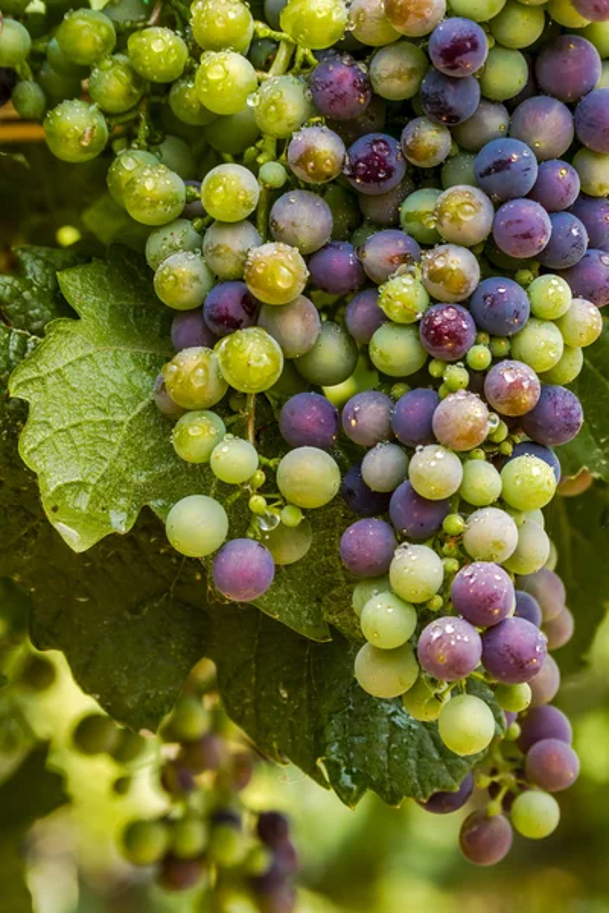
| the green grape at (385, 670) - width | 13 mm |
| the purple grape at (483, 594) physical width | 13 mm |
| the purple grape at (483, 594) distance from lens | 344 mm |
